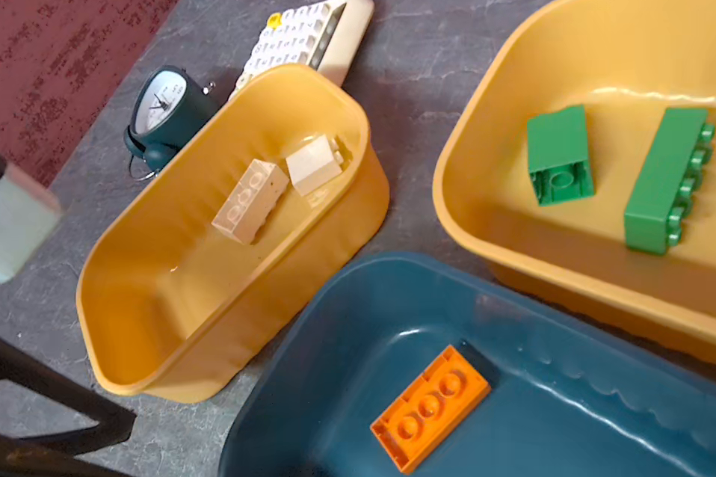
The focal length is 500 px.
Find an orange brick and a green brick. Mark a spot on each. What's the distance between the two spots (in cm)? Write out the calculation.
Orange brick: at (443, 395), depth ≈ 27.4 cm
Green brick: at (678, 158), depth ≈ 24.6 cm
Offset across the image ≈ 15.8 cm
Depth offset = 27.4 - 24.6 = 2.8 cm
Distance = √(offset across the image² + depth offset²) = √(15.8² + 2.8²) = 16.0 cm
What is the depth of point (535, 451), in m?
0.25
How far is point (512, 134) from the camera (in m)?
0.31
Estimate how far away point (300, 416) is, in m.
0.29
